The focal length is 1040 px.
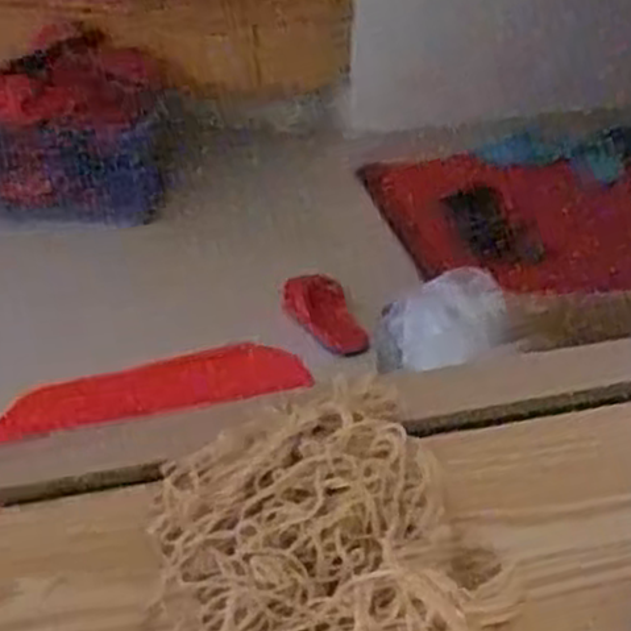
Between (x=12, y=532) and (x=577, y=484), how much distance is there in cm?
31.8

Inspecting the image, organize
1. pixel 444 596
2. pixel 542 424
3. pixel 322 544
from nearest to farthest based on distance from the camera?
pixel 444 596, pixel 322 544, pixel 542 424

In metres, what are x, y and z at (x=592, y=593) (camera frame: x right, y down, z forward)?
(0.143, 0.144, 0.529)

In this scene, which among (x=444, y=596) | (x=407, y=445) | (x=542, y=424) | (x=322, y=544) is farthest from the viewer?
(x=542, y=424)

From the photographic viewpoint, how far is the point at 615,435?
625mm

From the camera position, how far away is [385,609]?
1.459 feet

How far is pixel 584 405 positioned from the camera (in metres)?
0.664

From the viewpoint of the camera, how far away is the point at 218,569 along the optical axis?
51.2 cm

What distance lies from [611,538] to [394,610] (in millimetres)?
173

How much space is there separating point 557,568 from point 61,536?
0.268 metres

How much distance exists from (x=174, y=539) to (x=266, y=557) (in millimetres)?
57

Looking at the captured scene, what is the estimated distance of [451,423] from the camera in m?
0.642

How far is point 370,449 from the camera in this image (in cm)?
55.2

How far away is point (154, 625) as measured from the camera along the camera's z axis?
1.689ft

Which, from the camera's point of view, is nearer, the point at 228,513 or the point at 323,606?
the point at 323,606

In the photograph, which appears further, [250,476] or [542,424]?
[542,424]

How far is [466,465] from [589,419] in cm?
9.0

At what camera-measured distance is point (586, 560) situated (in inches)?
21.60

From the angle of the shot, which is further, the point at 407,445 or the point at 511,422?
the point at 511,422

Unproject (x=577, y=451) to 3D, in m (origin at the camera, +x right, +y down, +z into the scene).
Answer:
(0.157, 0.081, 0.615)

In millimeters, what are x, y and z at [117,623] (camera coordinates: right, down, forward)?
(-99, 155, 522)

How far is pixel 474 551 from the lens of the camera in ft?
1.746

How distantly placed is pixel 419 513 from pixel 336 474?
0.047 meters
